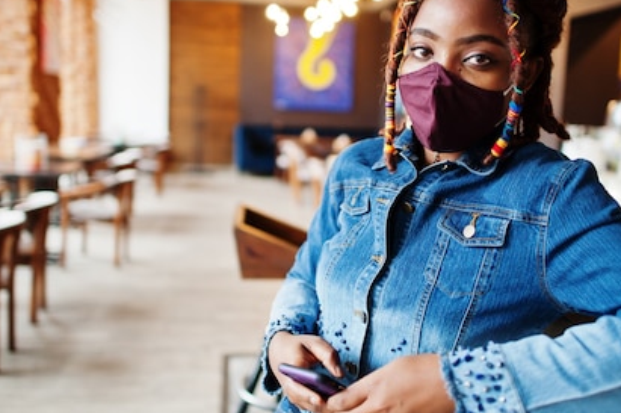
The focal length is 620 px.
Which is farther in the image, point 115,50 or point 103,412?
point 115,50

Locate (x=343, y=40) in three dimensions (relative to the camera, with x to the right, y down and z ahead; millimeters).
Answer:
(706, -3510, 12997)

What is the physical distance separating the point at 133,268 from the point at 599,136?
3964 mm

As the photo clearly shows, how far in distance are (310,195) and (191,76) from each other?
16.6 ft

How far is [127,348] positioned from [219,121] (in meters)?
10.2

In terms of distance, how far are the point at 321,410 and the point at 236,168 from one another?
477 inches

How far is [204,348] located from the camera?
3.84 metres

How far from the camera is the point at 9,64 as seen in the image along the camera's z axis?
8.01m

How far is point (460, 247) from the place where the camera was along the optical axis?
0.90 meters

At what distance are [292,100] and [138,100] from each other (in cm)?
340

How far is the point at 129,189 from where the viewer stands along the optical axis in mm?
5989

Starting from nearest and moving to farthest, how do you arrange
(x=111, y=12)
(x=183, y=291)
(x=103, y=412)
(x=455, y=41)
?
(x=455, y=41), (x=103, y=412), (x=183, y=291), (x=111, y=12)

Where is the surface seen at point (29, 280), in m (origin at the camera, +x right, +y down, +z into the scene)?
(-2.27, 0.60, 5.13)

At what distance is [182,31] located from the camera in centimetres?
1331

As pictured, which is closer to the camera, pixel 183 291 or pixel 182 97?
pixel 183 291

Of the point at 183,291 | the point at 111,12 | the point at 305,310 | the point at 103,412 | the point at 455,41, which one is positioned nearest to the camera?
the point at 455,41

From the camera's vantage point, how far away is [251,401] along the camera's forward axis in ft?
7.63

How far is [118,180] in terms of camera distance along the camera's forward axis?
18.2ft

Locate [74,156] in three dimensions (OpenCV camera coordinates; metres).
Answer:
(-2.49, -0.53, 6.69)

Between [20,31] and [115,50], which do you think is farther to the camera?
[115,50]

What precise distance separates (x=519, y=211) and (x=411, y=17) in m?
0.39

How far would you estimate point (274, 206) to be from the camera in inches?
354

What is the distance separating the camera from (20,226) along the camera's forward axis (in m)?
3.48
